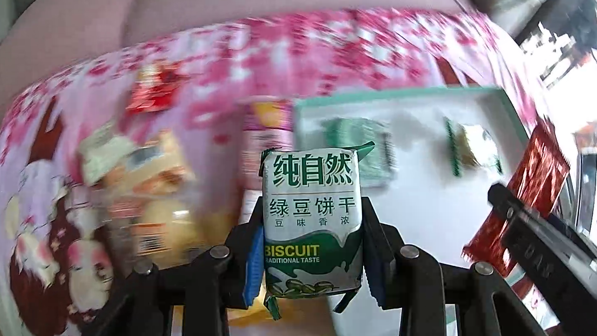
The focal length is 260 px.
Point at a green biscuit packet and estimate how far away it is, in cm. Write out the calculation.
Position in the image: (313, 237)
Edge pixels: (264, 232), (361, 229)
Size in the image = sqrt((361 - 264)^2 + (232 - 229)^2) = 97 px
Real size ≈ 3.8 cm
Distance from the camera = focal length * real size / size in the image = 260 * 3.8 / 97 = 10.2 cm
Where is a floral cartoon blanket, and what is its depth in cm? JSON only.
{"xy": [317, 48], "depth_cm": 31.0}
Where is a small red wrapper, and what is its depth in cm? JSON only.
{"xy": [158, 80], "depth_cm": 22.2}
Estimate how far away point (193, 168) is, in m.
0.228
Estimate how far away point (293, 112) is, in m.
0.231
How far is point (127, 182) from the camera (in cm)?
17.8
